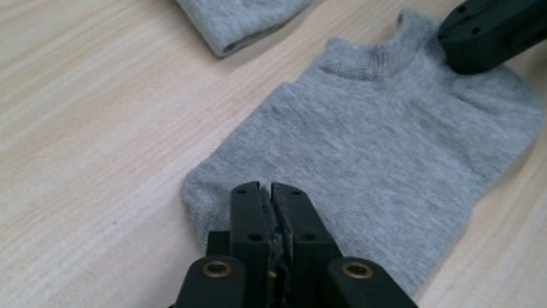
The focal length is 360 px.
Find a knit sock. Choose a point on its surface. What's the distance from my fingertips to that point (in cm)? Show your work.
Where the fingertips would meet: at (265, 220), depth: about 11.4 cm
Knit sock: at (391, 134), depth: about 13.6 cm
Forward = object depth - fingertip depth = 13.6 - 11.4 = 2.2 cm
Right of the fingertips: about 5.0 cm
Down from the fingertips: about -3.1 cm
Total distance = sqrt(forward^2 + right^2 + down^2) = sqrt(2.2^2 + 5.0^2 + (-3.1)^2) = 6.3 cm
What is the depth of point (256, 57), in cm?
15.4
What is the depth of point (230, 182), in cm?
10.7
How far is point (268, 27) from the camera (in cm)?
15.5
